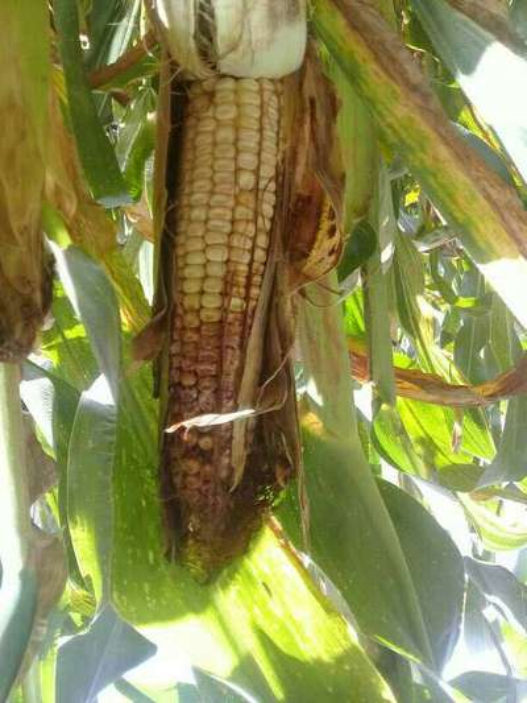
### Between the point at x=67, y=342 and the corn ear at x=225, y=322, which is further from where the shot was taken? Return JSON.
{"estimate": "point at x=67, y=342"}

### distance camera the point at x=199, y=460
Report lengths in inches. Roughly is fine. Return JSON.
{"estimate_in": 24}

### Tell me the distance between the camera and the point at x=196, y=243. Report lengths in inches. Roughly is fine. Return JSON.
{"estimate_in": 25}

### If I'm looking through this camera, how far away is the point at x=315, y=98, in inches? Roughly is fine. Return JSON.
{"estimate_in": 26}

### Next, the distance between the corn ear at x=225, y=322 and the point at x=67, y=342. Report lengths in inches. Roughly is fine. Return JSON.
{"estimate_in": 8}

